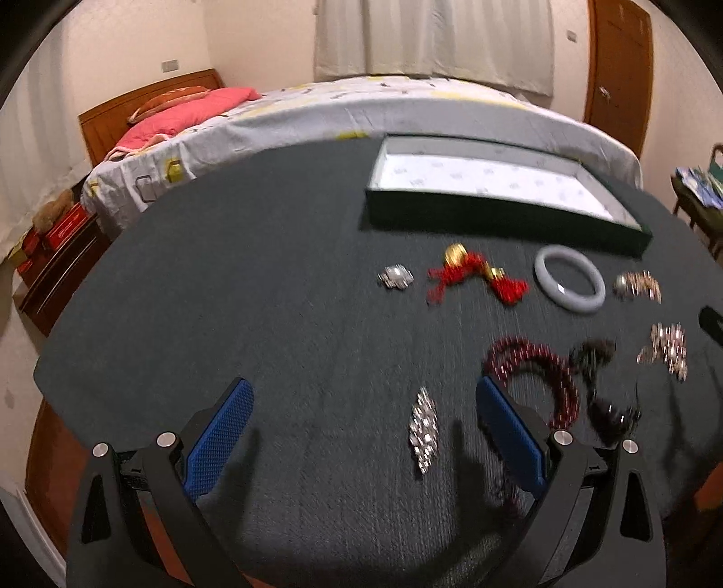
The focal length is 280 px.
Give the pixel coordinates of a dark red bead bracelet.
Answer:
[537,367]

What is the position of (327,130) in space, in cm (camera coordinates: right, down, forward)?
(-8.8, -40.1, 55.3)

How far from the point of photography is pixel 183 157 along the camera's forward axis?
1.989 feet

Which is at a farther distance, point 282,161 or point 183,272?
point 282,161

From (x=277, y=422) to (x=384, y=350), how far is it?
73mm

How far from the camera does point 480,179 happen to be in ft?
1.003

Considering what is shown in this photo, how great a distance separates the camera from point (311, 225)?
0.257 m

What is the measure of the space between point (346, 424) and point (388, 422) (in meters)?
0.021

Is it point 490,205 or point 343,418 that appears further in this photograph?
point 490,205

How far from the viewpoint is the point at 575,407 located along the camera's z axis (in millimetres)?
109

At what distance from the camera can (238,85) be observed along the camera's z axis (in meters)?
1.496

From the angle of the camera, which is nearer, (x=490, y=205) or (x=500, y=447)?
(x=500, y=447)

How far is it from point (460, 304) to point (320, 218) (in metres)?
0.163

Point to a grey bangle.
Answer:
(570, 284)

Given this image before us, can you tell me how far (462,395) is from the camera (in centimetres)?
13.5

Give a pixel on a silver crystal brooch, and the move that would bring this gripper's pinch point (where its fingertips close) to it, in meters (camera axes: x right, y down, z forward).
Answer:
(424, 429), offset (0.029, 0.028, -0.006)

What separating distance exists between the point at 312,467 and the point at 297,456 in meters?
0.010

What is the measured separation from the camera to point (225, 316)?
0.613 feet

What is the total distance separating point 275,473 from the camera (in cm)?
11.3

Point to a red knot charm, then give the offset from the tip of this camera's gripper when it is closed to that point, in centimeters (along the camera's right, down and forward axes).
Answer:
[455,273], offset (6.3, -5.5, 5.6)

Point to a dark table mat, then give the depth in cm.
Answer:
[270,294], 19.7 cm

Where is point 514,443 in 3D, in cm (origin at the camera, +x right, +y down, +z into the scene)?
(4.9, 4.7, 7.3)
